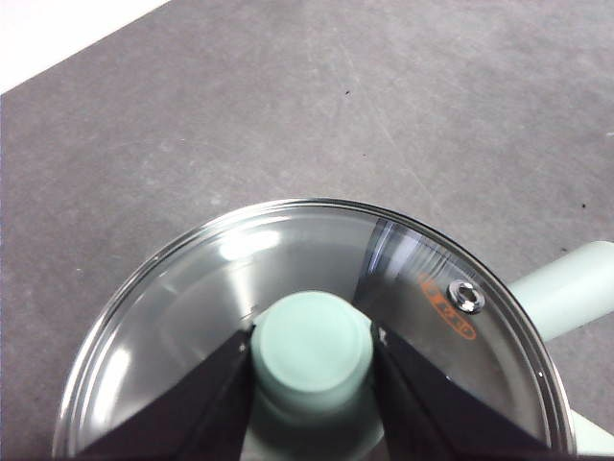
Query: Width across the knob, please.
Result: Around 2.9 cm
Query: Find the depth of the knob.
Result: Around 10.6 cm
